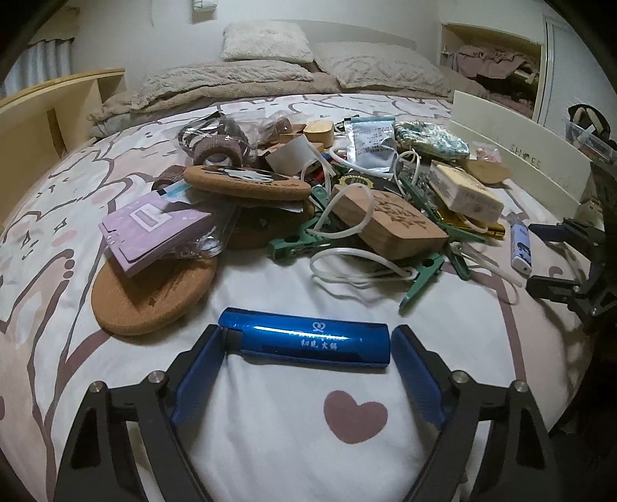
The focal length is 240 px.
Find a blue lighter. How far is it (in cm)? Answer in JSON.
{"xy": [307, 342], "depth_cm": 9.9}
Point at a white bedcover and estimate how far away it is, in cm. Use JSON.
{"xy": [270, 444], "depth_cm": 7.3}
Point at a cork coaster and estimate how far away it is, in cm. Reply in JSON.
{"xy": [150, 295], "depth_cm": 10.9}
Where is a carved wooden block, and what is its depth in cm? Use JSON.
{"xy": [390, 222], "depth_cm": 12.7}
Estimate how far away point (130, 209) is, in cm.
14.4
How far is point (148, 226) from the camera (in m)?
0.123
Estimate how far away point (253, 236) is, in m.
0.155
